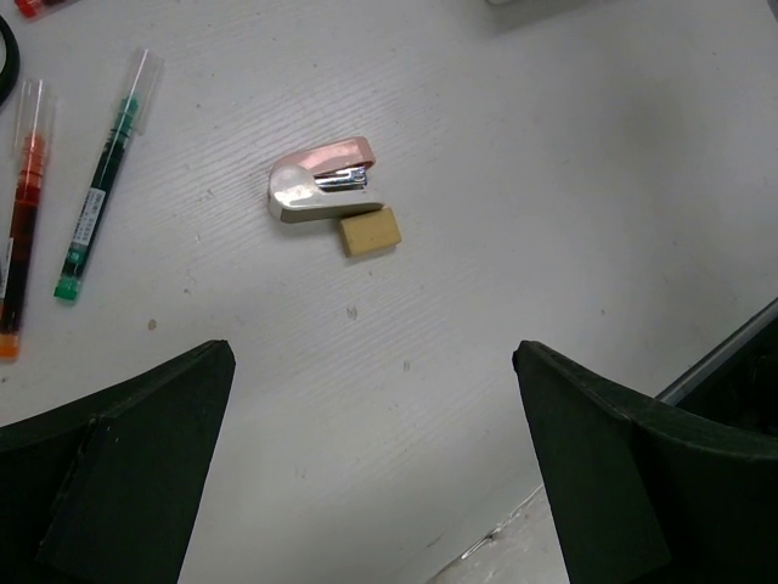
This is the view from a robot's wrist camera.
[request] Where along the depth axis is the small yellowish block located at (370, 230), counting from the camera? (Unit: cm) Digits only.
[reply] 27.9
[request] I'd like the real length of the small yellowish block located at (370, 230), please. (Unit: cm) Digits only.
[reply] 3.4
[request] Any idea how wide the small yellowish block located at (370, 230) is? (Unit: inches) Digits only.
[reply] 0.9
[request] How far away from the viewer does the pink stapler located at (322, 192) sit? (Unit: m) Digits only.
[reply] 0.258
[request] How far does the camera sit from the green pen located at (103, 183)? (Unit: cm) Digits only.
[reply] 24.4
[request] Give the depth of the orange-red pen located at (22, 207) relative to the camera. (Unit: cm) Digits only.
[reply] 23.3
